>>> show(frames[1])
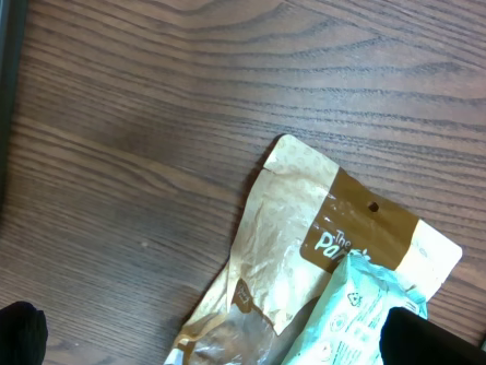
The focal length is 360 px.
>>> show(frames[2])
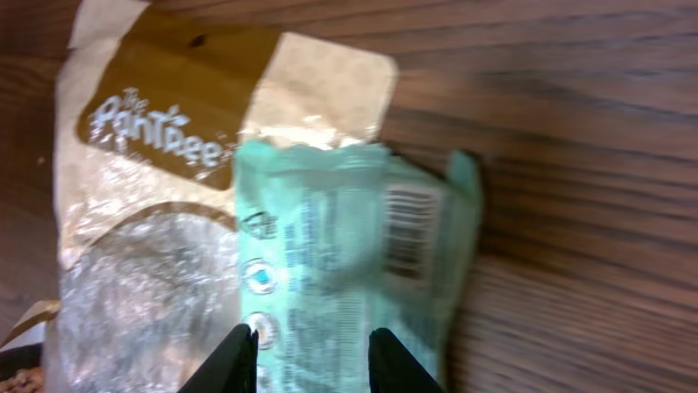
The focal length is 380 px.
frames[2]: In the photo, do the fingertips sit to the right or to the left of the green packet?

Left

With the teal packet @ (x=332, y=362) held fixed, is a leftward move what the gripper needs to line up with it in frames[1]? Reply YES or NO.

NO

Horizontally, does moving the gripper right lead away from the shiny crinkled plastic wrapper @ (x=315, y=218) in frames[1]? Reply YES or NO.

NO

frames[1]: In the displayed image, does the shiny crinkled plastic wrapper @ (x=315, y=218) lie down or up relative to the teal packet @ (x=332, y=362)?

Up

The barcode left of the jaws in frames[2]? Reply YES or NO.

NO

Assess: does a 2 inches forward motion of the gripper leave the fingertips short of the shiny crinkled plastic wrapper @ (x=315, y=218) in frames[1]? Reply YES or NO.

YES

